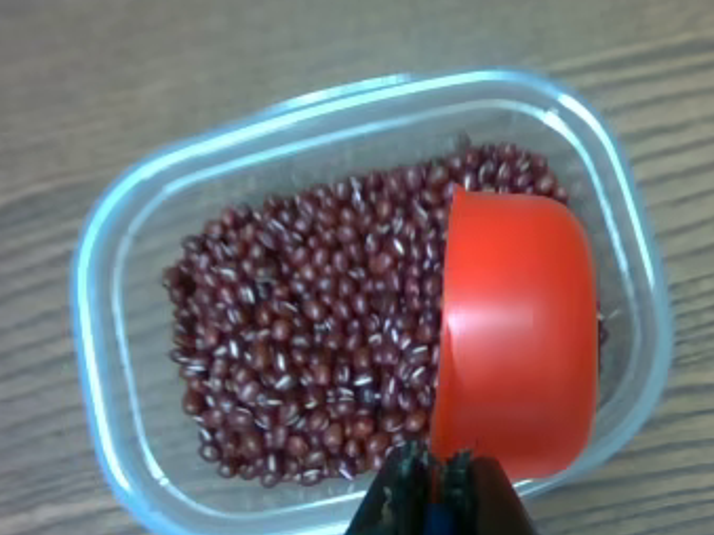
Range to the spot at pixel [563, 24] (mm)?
258 millimetres
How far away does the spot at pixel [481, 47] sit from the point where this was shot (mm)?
263 millimetres
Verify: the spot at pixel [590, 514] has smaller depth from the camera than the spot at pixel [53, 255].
Yes
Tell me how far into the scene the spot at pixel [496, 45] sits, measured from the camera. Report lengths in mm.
262 millimetres
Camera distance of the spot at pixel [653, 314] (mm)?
170 millimetres
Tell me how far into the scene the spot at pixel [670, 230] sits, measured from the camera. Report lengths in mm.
240 millimetres
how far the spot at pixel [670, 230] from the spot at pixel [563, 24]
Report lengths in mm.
92 millimetres
